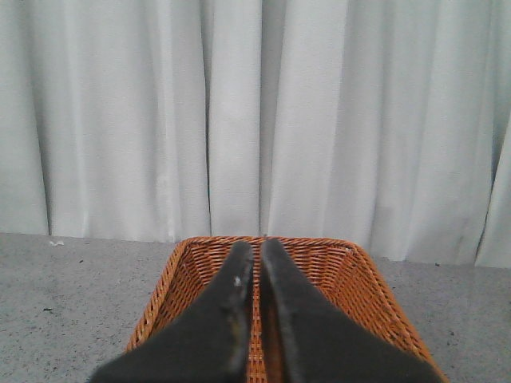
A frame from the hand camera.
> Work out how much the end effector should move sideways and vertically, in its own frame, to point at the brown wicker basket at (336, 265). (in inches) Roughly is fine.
4 to the right and 9 down
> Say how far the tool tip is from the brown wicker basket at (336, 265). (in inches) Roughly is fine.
17
